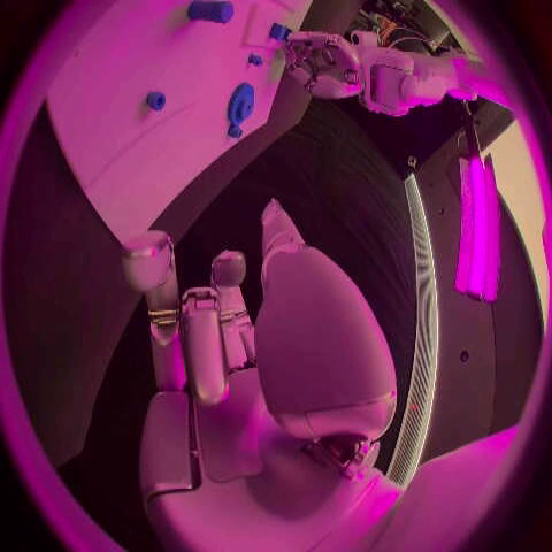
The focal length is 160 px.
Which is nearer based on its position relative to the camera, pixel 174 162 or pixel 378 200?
pixel 174 162

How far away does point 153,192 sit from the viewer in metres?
0.16

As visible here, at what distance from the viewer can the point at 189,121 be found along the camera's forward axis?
0.14 m

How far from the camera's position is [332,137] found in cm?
124.6

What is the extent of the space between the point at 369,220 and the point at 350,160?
55.6 cm

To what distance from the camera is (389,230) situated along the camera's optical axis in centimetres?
112.9

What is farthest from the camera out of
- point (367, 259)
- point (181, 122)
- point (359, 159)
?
point (359, 159)

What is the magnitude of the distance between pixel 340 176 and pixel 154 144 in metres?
1.28

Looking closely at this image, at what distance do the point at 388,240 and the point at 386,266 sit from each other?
0.718 ft

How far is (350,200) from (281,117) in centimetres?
82.6

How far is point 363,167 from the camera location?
4.208ft

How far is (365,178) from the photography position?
1217mm

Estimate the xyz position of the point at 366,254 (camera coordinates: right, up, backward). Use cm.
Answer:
(64.7, 11.0, -94.3)

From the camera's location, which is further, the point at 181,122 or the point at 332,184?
the point at 332,184

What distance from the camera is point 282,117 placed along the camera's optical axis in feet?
1.41

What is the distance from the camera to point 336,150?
1.18 meters

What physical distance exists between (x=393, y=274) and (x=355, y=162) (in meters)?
0.93

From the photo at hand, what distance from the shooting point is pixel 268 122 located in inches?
14.36

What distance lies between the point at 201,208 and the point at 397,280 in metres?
1.37

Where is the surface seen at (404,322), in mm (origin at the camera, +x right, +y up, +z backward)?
(1047, -303, -935)

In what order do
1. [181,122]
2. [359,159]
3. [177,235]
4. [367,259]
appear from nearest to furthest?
[181,122] < [177,235] < [367,259] < [359,159]

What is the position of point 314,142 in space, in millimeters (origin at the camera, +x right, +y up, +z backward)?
(360, 899, -1098)

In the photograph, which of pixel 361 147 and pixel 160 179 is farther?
pixel 361 147
